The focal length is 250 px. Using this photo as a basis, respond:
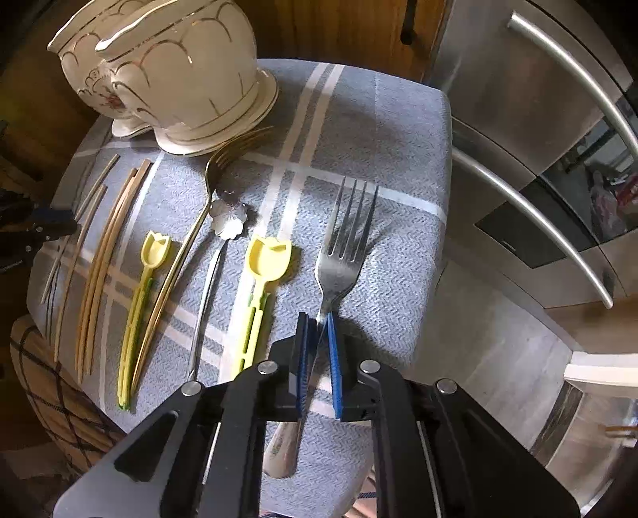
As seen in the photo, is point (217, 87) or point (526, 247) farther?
point (526, 247)

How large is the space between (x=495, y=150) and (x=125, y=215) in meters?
0.436

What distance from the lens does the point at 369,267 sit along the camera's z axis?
0.443 ft

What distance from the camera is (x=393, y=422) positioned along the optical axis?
53 millimetres

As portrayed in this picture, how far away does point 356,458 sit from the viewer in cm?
11.1

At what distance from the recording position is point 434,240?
13.8 cm

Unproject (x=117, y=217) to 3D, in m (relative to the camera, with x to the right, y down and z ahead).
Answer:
(-0.164, -0.036, 0.151)

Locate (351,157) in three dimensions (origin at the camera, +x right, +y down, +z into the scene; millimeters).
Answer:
(23, -69, 151)

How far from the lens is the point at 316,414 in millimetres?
119

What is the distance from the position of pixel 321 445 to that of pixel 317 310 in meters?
0.083

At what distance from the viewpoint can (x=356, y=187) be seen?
146mm

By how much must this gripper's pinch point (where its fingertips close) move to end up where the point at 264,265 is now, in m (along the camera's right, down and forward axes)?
(-0.030, -0.034, 0.009)

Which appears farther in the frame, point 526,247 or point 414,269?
point 526,247

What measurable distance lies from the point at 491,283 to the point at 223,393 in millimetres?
775

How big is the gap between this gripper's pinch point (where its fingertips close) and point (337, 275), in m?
0.031

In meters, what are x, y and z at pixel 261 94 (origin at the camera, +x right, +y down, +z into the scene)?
(-0.038, -0.117, 0.140)

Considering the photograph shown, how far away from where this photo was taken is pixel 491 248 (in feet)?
1.501

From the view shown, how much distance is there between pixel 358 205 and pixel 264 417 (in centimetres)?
12.1

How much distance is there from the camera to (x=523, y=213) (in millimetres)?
256

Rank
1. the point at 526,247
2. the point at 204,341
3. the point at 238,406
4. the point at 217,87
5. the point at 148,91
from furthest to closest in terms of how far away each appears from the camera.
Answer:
the point at 526,247, the point at 204,341, the point at 217,87, the point at 148,91, the point at 238,406

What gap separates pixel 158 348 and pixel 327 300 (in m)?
0.117

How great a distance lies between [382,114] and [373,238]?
4.05 inches

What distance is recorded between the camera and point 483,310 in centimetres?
61.6

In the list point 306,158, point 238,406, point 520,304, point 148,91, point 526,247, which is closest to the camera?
point 238,406

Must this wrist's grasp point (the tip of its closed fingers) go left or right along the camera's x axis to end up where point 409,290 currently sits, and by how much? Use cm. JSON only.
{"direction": "right", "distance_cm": 5.1}

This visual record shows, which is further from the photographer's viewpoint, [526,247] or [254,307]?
[526,247]

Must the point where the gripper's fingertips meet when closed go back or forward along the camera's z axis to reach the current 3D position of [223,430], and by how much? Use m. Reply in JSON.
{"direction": "back", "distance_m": 0.080}
